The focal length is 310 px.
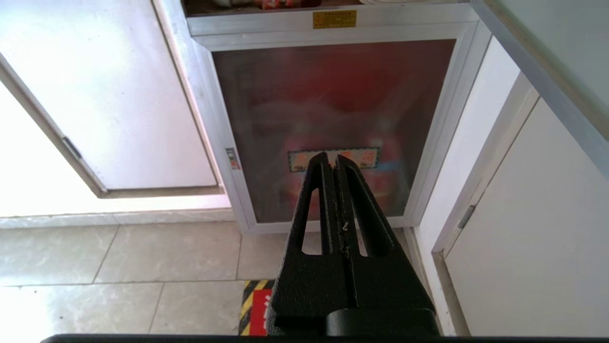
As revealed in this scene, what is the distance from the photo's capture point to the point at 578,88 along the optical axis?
35.1 cm

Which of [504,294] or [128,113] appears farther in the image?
[128,113]

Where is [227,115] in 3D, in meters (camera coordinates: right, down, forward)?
(-0.206, -0.149, 0.809)

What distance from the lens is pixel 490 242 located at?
2.532ft

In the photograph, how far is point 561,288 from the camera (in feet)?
1.794

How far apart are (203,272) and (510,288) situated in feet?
3.530

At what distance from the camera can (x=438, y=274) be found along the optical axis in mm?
1031

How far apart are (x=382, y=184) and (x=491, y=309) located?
1.489 ft

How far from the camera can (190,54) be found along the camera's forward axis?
0.692 m

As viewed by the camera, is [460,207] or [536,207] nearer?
[536,207]

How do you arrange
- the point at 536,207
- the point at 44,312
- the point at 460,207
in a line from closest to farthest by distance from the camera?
1. the point at 536,207
2. the point at 460,207
3. the point at 44,312

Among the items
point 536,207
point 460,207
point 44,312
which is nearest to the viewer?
point 536,207

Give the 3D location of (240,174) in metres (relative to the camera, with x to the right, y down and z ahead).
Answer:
(-0.207, 0.008, 0.969)

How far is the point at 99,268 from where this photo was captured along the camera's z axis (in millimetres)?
1294

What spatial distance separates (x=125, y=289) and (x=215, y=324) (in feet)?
1.362

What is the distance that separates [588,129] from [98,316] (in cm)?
149.7

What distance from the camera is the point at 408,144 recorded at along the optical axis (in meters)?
0.899

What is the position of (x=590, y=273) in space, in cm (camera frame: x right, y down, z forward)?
(45.6, 16.4, 48.6)

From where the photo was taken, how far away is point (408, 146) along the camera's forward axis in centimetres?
90.6

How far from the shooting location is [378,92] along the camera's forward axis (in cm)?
77.3

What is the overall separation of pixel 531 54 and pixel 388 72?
349mm

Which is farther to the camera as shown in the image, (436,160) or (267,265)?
(267,265)

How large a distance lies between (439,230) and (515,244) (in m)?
0.334
